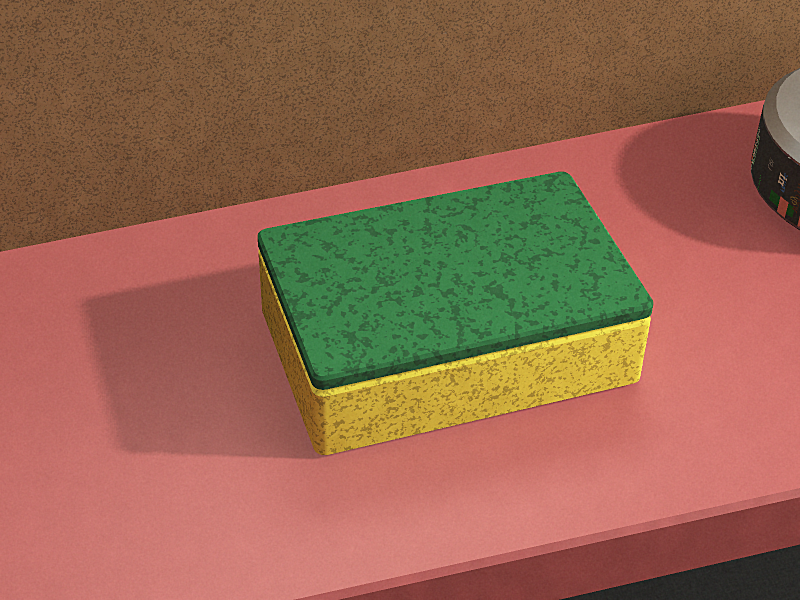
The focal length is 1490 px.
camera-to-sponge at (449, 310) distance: 47 centimeters
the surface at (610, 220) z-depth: 56 centimeters
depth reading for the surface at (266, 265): 49 centimeters
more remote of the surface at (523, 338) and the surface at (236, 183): the surface at (236, 183)
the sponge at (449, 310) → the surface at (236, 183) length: 13 centimeters
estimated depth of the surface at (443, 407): 47 centimeters
